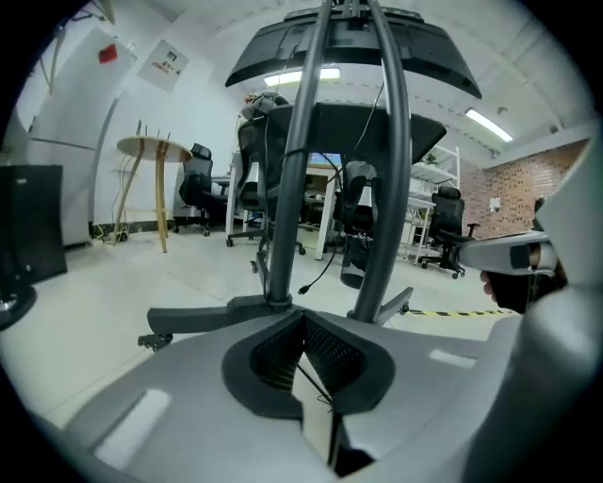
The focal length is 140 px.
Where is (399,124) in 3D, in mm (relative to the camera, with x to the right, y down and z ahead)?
(182, -214, 184)

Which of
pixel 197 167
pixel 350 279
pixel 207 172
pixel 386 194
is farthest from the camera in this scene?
pixel 207 172

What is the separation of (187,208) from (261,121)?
5.251 feet

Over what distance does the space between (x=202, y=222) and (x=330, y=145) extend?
1.77m

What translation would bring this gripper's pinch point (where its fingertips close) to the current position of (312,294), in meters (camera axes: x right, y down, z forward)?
(0.049, 0.181, 0.497)

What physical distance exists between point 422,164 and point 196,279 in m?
2.81

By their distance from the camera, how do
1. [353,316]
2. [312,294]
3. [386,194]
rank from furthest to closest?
[312,294] > [353,316] > [386,194]

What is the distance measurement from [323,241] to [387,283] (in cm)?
86.5

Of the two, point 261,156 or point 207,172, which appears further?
point 207,172

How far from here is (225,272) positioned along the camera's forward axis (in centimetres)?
67.9

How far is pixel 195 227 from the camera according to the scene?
5.612 feet

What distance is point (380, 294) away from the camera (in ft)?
0.78

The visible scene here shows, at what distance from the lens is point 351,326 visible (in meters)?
0.07

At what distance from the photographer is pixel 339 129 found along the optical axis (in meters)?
0.33

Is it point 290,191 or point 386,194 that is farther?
point 290,191

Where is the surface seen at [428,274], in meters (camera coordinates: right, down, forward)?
(1.293, 0.322, 1.124)

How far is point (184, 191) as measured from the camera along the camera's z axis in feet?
4.22

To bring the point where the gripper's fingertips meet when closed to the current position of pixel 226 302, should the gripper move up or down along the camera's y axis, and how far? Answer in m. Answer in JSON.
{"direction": "down", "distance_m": 0.161}

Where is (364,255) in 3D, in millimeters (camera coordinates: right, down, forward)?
(316, 64, 658)

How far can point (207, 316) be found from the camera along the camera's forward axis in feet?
0.78

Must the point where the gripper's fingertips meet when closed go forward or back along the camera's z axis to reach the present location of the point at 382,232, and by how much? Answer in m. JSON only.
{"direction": "forward", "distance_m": 0.114}

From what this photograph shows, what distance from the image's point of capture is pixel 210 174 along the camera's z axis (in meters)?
1.72

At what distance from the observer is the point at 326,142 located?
40.7 cm

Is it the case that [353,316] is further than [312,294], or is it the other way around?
[312,294]

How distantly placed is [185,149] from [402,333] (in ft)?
4.03

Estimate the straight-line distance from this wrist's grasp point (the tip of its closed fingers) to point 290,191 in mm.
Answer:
217

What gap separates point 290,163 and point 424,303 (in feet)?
3.02
